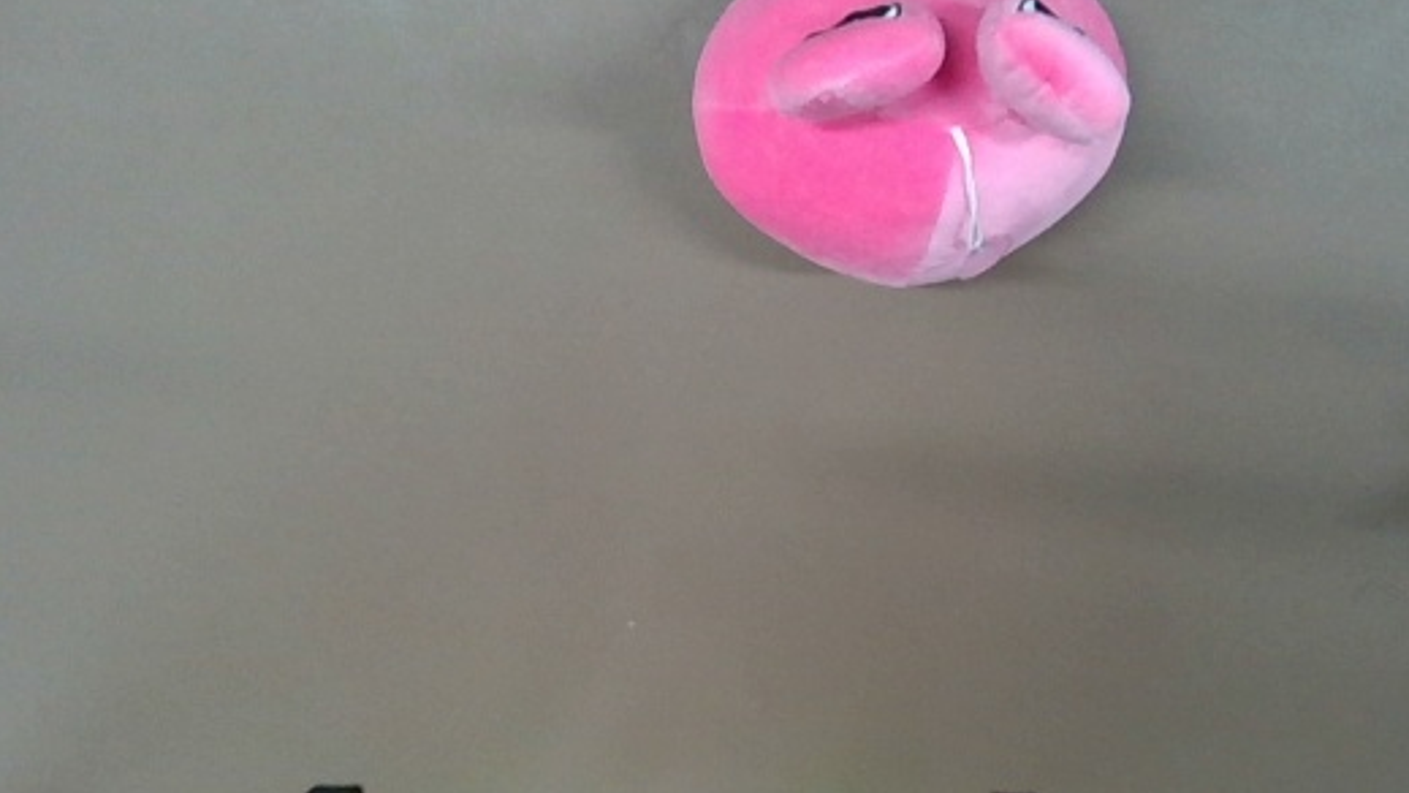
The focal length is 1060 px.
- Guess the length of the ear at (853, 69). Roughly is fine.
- 0.06m.
